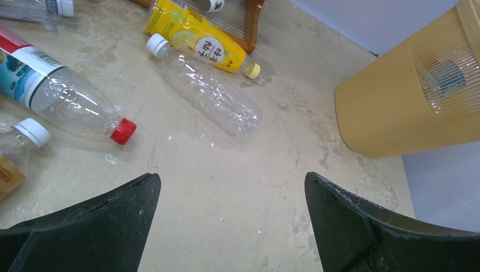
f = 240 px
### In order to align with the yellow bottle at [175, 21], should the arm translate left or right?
left

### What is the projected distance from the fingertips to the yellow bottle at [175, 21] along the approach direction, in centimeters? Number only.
29.8

